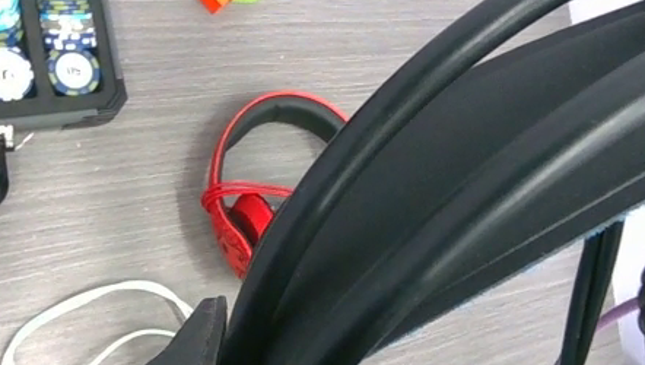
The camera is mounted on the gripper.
true distance pixel (129,191) to pixel (485,28): 48.7 cm
lens-to-pixel (485,28) distance: 9.2 cm
pixel (129,191) distance from viewpoint: 53.8 cm
viewer distance to pixel (591,126): 7.2 cm
distance camera to pixel (428,158): 9.4 cm
distance from camera to pixel (636,281): 83.3 cm
